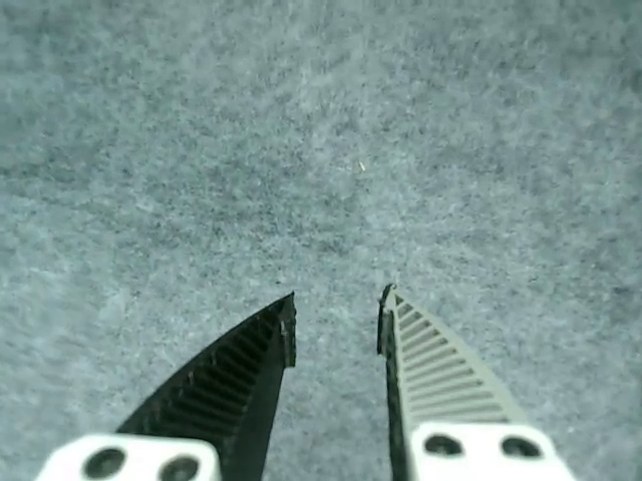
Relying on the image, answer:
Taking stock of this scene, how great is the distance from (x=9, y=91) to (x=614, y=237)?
0.190m

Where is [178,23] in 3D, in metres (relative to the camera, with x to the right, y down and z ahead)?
(-0.042, -0.064, 0.134)

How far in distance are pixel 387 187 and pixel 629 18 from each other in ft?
0.285

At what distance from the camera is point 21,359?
0.481 ft

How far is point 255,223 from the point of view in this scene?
0.141 metres

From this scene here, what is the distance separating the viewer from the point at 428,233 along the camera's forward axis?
141 millimetres

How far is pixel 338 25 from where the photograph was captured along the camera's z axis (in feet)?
0.439

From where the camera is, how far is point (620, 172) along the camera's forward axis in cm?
13.8

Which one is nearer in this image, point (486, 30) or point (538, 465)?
point (538, 465)

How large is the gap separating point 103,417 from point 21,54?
11.6 centimetres

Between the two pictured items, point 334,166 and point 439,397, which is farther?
point 334,166

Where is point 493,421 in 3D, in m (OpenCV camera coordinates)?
(0.031, 0.032, 0.081)

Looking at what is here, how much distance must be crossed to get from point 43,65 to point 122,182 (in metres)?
0.042

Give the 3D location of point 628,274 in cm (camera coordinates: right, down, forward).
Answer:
(9.6, 1.0, 14.2)

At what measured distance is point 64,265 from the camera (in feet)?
0.469

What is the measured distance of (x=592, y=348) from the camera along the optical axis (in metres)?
0.144

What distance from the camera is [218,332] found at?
0.476 feet

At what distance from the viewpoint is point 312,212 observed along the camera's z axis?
140 mm

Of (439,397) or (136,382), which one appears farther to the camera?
(136,382)

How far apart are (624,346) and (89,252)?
17.1cm

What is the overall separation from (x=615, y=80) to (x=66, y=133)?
166 millimetres
